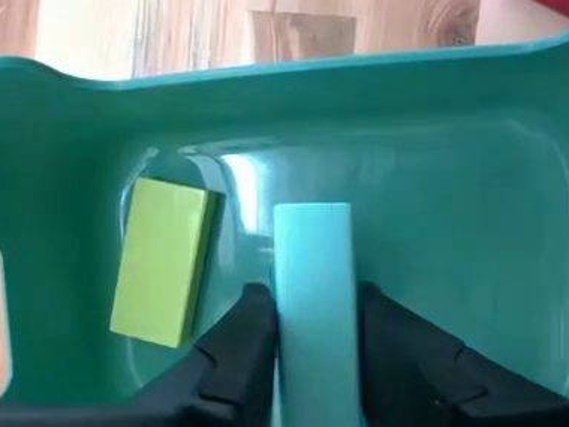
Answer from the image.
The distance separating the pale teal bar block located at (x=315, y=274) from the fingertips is 19 mm.
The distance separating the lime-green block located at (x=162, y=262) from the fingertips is 83 mm.
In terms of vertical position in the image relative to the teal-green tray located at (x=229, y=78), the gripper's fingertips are further down.
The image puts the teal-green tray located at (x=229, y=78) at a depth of 138 mm.
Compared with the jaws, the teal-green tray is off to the left.
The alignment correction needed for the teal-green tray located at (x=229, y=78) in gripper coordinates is 20 mm left and 47 mm up.
